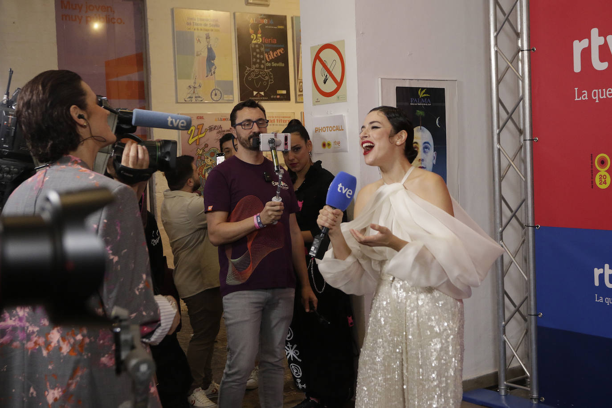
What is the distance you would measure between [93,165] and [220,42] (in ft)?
16.1

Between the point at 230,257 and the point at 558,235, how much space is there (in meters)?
1.97

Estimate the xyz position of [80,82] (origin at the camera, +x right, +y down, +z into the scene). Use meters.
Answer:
(-0.62, -0.33, 1.55)

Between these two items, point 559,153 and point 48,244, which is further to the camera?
point 559,153

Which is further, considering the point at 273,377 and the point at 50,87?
the point at 273,377

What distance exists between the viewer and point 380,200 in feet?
8.18

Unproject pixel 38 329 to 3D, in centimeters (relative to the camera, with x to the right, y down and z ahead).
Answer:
(-66, 31, 141)

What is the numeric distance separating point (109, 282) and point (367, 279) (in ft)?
4.74

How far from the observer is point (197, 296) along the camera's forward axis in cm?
370

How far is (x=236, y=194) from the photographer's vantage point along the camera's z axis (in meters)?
2.90

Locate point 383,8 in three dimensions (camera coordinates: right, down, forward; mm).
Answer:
(475, -1197, 3467)

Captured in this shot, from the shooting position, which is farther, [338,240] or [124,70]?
[124,70]

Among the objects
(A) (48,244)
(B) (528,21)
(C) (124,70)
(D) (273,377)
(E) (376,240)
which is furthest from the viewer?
(C) (124,70)

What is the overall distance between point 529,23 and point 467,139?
81 cm

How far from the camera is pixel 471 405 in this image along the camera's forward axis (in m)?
3.64

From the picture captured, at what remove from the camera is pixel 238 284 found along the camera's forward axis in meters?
2.83

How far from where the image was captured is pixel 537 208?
3.55 metres

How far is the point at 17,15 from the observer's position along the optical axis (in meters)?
5.13

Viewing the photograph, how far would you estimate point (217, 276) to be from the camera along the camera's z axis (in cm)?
370

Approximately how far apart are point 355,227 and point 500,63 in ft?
6.98

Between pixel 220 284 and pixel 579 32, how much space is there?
249 centimetres

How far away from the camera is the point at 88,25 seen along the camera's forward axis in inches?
219

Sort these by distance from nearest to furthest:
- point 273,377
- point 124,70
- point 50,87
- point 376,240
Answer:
point 50,87 < point 376,240 < point 273,377 < point 124,70
